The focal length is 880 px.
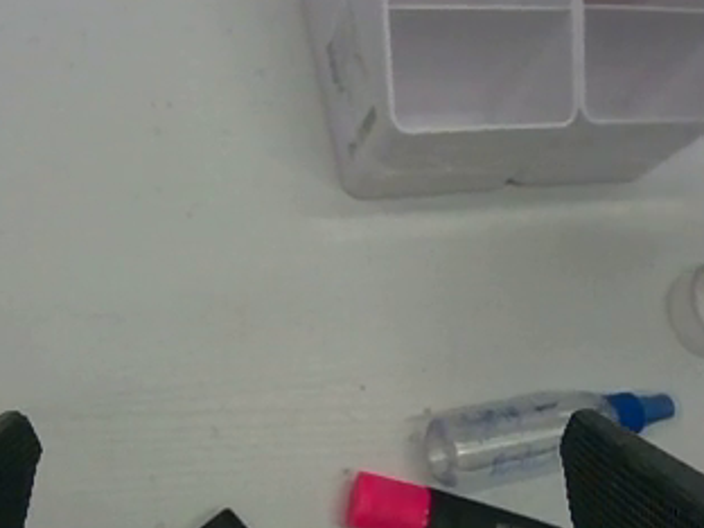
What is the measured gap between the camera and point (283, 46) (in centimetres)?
46.6

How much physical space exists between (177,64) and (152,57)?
0.01 metres

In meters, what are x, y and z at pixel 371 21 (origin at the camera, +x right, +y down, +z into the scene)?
(0.008, -0.104, 0.388)

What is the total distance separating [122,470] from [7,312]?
8.4 cm

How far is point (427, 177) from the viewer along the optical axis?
43.3 centimetres

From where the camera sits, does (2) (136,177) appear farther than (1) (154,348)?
Yes

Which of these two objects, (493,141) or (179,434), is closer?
(179,434)

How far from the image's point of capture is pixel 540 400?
0.41 metres

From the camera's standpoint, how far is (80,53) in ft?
1.41

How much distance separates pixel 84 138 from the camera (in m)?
0.41

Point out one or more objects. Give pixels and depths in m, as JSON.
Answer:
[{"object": "glue pen", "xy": [538, 432], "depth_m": 0.399}]

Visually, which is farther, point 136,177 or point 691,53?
point 691,53

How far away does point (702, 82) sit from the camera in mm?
459

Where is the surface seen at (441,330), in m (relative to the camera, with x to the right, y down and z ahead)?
(0.044, 0.033, 0.434)

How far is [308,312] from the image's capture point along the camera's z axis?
0.41 meters

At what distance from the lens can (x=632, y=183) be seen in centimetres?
50.4

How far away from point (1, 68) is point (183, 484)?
0.692 ft

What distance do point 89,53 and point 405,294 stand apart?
0.19 metres
